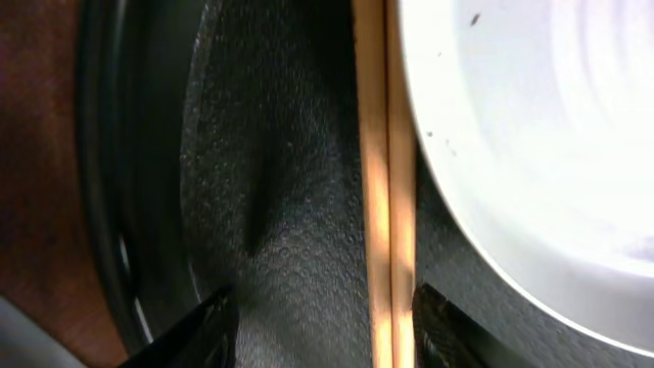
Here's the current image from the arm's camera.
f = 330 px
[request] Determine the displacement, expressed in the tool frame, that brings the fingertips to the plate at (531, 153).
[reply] right: 56 millimeters, up: 40 millimeters, forward: 13 millimeters
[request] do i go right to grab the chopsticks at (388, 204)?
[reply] yes
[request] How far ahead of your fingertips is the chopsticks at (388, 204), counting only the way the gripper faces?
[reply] about 11 millimeters
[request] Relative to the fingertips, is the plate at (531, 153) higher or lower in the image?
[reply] higher
